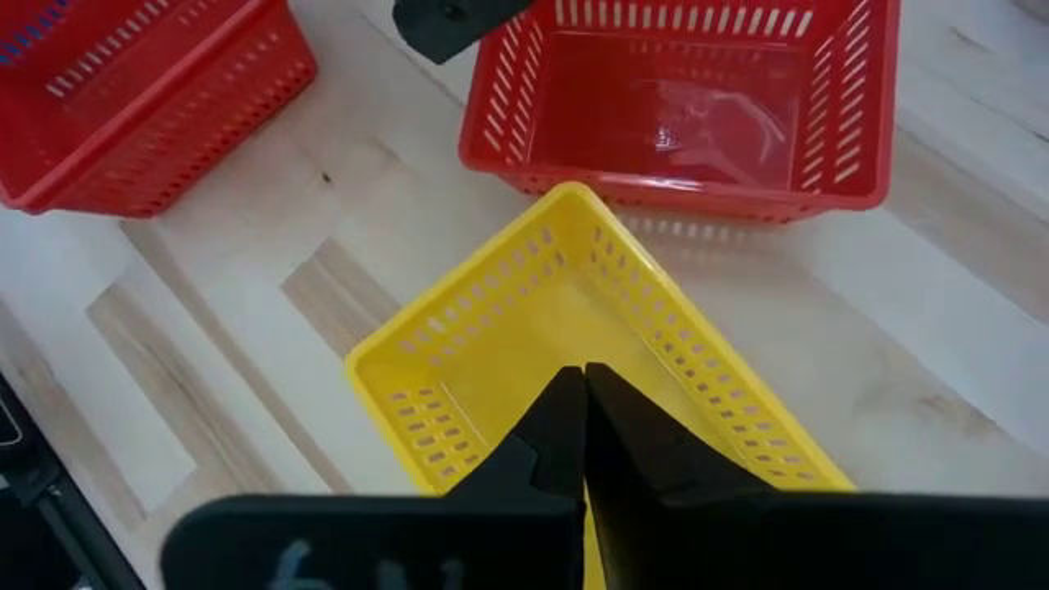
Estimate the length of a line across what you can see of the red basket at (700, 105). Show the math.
Physical size: about 15.3 cm
Edges: (466, 111), (892, 111)
Size in the image = 892 - 466 = 426 px
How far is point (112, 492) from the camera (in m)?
0.270
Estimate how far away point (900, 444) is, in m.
0.215
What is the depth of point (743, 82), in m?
0.254
